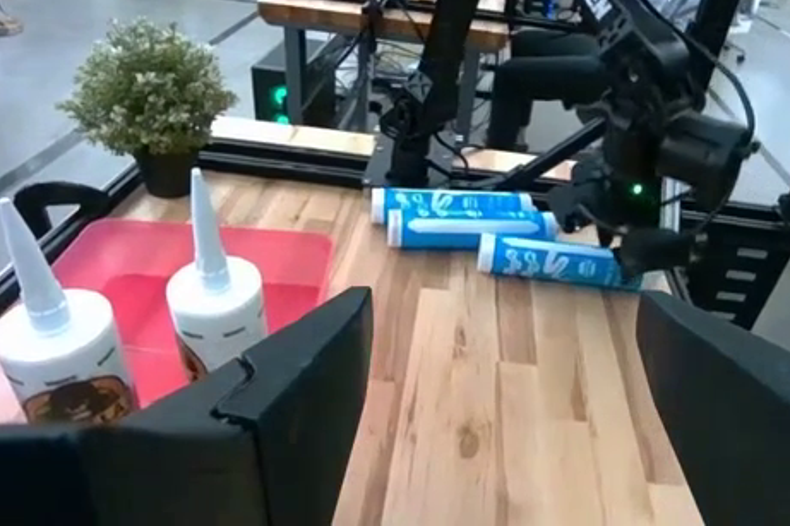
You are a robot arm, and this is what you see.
how far in front of the tool tip is the nozzle @ (41, 292), along the approach
A: 3.0 cm
B: 26.6 cm
C: 6.2 cm
D: 12.8 cm
-> D: 12.8 cm
How much do the fingers need to go left or right to get in line with the nozzle @ (41, 292)?
A: 20.5 cm to the right
B: 20.5 cm to the left
-> B: 20.5 cm to the left
